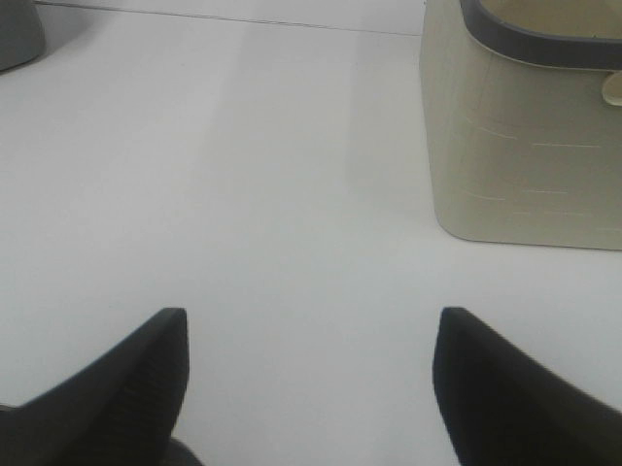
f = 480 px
Operator: Along the approach direction, how far must the gripper still advance to reach the bin at (x=525, y=146)?
Robot: 23.9 cm
Operator: Need the left-right offset of the bin at (x=525, y=146) wrt the fingertips.
Robot: 15.7 cm right
